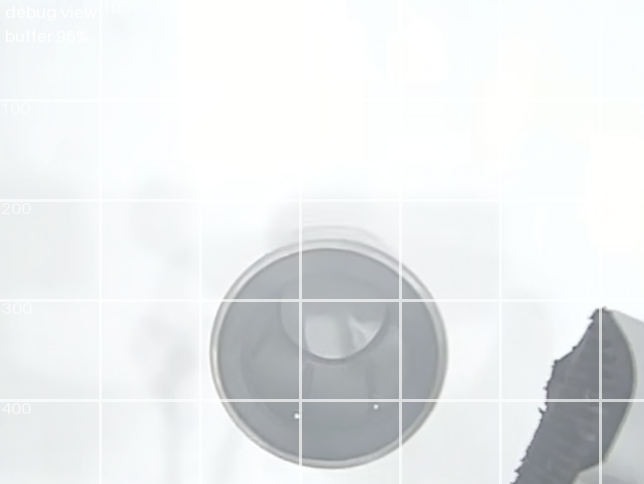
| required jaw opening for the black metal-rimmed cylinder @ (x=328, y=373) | 0.05 m. |
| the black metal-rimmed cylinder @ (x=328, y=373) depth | 0.14 m. |
